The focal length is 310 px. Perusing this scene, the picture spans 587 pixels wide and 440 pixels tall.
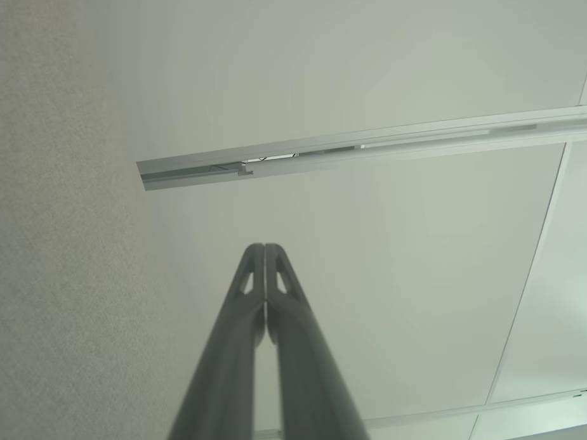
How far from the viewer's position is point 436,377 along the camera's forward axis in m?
1.079

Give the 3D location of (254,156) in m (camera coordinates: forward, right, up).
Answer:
(0.701, -0.089, 0.143)

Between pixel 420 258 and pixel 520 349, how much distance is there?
23.03 inches

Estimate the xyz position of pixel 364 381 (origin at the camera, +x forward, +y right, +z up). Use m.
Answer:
(1.051, 0.242, -0.550)

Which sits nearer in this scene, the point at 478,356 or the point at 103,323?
the point at 103,323

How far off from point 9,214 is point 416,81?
72.1 centimetres

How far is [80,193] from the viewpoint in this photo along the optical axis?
0.223m

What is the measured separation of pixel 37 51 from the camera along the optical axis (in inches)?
7.65

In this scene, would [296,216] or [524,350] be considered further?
[524,350]

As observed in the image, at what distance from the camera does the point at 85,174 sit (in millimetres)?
232

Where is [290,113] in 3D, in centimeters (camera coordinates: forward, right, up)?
(66.9, -0.6, 22.8)

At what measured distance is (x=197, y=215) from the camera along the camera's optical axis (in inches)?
29.47

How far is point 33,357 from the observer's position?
15.7 cm

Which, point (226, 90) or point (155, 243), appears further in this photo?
point (226, 90)

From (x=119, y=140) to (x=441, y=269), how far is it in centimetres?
85.9

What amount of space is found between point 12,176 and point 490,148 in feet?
2.874

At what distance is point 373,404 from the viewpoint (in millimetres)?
1106

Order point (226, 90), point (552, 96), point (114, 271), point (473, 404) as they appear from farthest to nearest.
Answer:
1. point (473, 404)
2. point (552, 96)
3. point (226, 90)
4. point (114, 271)

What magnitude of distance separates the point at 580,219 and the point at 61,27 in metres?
1.181

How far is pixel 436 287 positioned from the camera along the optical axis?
91.6cm

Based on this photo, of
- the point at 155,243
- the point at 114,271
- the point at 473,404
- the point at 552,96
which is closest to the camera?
the point at 114,271

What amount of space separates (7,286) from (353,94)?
0.661 m

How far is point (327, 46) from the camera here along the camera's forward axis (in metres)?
0.624
